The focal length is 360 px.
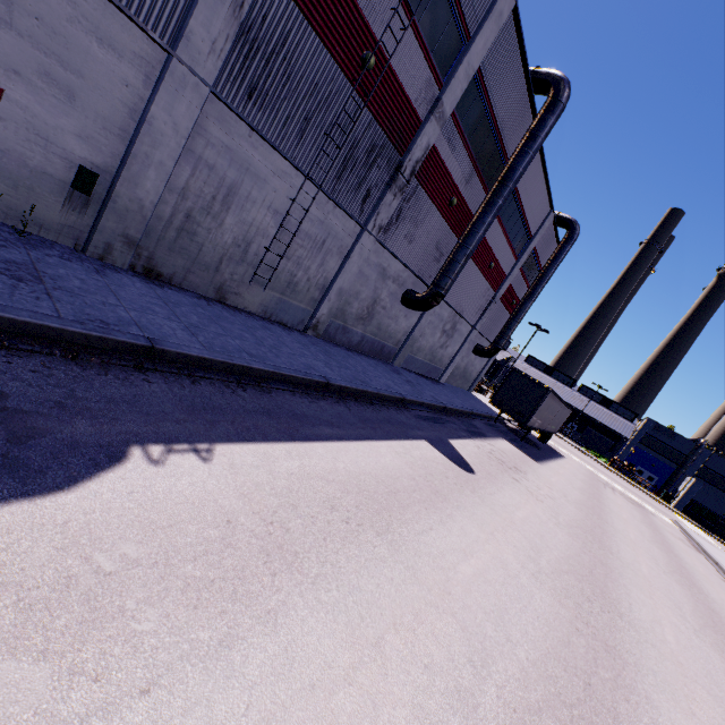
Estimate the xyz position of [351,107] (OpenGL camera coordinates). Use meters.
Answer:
(-0.34, 8.19, -11.62)

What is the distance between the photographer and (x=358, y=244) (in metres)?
14.7

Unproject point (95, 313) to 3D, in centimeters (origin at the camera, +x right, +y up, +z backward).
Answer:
(-458, 85, -623)

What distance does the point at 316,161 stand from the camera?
11773 millimetres

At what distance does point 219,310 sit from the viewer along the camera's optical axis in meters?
10.9

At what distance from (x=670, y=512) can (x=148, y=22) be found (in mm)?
59847

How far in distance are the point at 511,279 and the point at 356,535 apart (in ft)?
88.0

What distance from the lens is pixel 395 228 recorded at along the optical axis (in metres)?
16.1

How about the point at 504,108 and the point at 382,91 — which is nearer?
the point at 382,91

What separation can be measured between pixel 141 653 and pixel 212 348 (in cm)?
598

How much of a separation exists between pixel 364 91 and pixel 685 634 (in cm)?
1749

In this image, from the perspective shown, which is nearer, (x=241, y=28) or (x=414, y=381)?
(x=241, y=28)

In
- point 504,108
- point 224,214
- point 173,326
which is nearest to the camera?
point 173,326

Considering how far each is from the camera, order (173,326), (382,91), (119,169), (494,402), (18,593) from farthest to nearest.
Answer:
(494,402)
(382,91)
(119,169)
(173,326)
(18,593)

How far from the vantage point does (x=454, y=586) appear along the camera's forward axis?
535 centimetres

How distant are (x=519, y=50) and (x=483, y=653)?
20876mm

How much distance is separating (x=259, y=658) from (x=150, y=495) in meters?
1.91

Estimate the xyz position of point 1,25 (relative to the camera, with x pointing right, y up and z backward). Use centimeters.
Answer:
(-631, 589, -634)

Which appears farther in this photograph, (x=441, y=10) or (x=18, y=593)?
(x=441, y=10)

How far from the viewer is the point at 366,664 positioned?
3420 mm

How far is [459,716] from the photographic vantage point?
11.4 feet

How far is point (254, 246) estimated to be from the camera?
1184 cm

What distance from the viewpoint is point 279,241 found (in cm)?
1239
